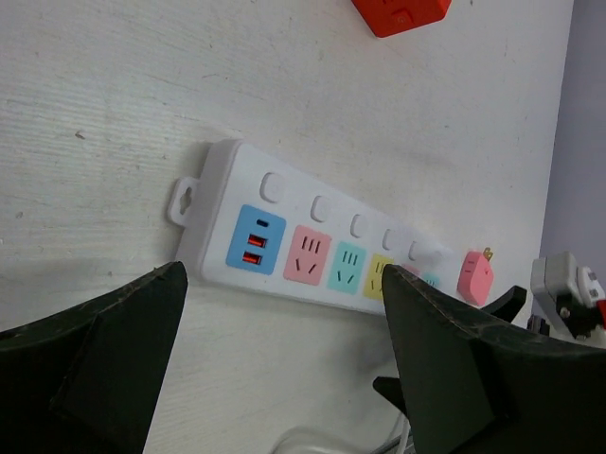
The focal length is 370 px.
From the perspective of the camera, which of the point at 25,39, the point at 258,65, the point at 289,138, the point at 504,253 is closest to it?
the point at 25,39

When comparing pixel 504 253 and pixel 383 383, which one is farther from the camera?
pixel 504 253

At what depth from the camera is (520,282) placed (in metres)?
0.629

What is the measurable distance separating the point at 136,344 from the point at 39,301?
0.306 feet

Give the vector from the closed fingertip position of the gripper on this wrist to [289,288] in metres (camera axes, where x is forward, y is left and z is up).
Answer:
(0.079, -0.001, -0.018)

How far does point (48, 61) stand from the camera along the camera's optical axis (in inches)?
6.24

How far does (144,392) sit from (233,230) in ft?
0.327

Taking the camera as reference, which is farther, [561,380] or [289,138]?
[289,138]

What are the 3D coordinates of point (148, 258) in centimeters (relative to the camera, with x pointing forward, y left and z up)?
(19.8, 7.9, -1.5)

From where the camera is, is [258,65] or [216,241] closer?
[216,241]

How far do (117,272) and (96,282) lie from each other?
0.43 inches

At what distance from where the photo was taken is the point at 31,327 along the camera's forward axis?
83mm

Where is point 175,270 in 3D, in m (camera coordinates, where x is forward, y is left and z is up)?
(0.140, 0.045, -0.015)

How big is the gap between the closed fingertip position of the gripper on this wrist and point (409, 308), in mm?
54

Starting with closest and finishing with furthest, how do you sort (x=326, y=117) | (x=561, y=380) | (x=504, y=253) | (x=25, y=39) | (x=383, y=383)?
(x=561, y=380), (x=25, y=39), (x=326, y=117), (x=383, y=383), (x=504, y=253)

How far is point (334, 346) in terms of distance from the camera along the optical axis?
1.026 feet

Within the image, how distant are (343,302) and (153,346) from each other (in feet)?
0.548

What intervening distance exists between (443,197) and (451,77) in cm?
12.7

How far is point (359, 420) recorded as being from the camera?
1.155ft

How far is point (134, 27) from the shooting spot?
180 mm

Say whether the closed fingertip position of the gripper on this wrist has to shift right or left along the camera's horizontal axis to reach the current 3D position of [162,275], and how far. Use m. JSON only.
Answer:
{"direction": "left", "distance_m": 0.040}

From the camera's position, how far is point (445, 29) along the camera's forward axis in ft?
1.224

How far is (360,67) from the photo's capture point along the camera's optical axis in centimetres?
29.3

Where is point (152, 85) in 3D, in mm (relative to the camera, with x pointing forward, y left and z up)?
(189, 73, 74)

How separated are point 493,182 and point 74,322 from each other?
1.748 feet

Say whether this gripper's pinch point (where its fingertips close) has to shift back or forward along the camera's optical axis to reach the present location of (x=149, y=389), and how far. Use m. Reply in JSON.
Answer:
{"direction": "back", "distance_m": 0.035}

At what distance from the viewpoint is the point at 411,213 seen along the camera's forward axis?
14.54 inches
